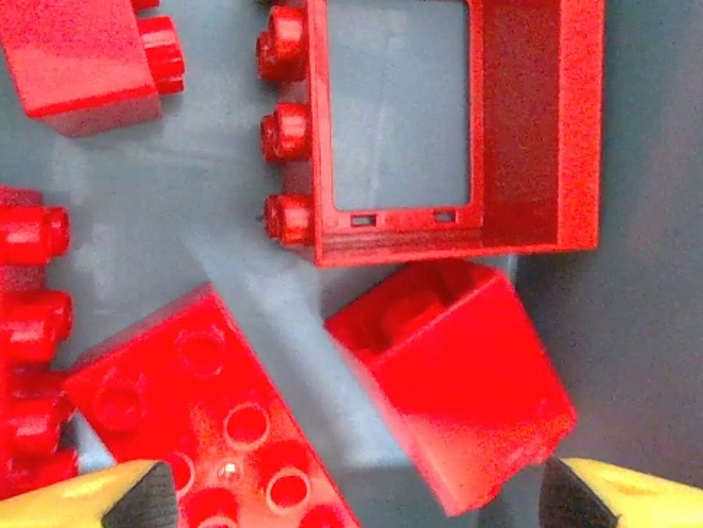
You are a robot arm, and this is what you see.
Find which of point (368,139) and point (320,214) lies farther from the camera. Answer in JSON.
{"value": "point (368,139)"}
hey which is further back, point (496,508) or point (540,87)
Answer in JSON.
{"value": "point (496,508)"}
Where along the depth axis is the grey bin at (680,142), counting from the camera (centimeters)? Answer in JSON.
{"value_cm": 10}
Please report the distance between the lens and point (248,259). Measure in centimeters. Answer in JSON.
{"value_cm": 12}
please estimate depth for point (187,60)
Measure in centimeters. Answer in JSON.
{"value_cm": 12}
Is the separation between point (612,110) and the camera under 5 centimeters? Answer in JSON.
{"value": false}
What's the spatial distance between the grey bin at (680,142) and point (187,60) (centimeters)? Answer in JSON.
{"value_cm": 10}
